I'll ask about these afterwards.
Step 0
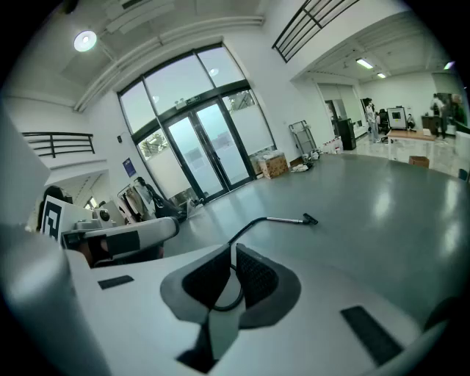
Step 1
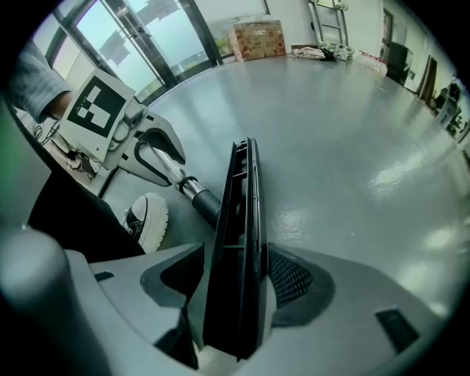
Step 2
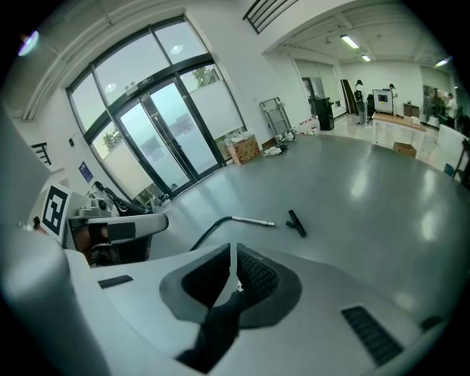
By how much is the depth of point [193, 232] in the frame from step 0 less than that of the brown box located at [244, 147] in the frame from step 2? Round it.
0.4 m
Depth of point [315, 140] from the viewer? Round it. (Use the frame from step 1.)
0.2 m
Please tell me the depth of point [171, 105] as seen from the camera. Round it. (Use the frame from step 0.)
2.1 m
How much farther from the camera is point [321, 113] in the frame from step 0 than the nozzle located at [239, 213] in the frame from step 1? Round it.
2.5 m
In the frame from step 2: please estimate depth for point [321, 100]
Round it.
2.3 m
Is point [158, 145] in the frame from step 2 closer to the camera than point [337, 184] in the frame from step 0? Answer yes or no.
no
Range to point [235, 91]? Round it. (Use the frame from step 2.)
2.0 m
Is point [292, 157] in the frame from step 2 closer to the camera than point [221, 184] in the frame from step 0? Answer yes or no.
yes
